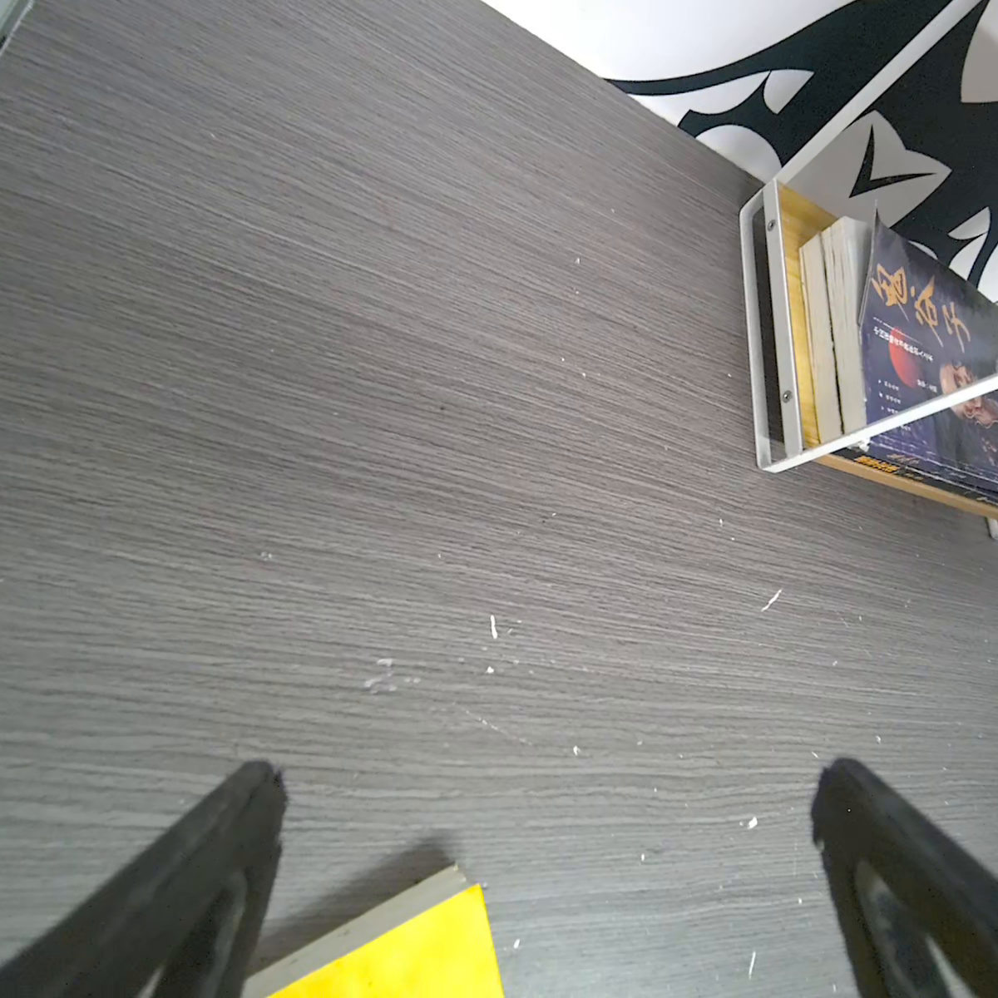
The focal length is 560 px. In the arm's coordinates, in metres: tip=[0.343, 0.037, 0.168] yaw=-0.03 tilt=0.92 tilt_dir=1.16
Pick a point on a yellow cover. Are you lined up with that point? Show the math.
Yellow cover: at (434, 958)
Going straight down, the gripper lands at: (371, 746)
Gap right in the picture ≈ 0.025 m
Gap up in the picture ≈ -0.064 m
Picture right, in the arm's axes = (cos(yaw), sin(yaw)) = (cos(-0.03), sin(-0.03)) = (1.000, -0.030)
Picture up, in the arm's axes = (-sin(yaw), cos(yaw)) = (0.030, 1.000)
Move = gap right · picture right + gap up · picture up = 0.025 · (1.000, -0.030) + (-0.064) · (0.030, 1.000) = (0.023, -0.065) m
Target = tip + move = (0.343, 0.037) + (0.023, -0.065) = (0.366, -0.028) m
Distance to move = √(0.023² + (-0.065)²) = 0.069 m
Lined up (within 0.02 m)? 0.069 ≥ 0.02, so no
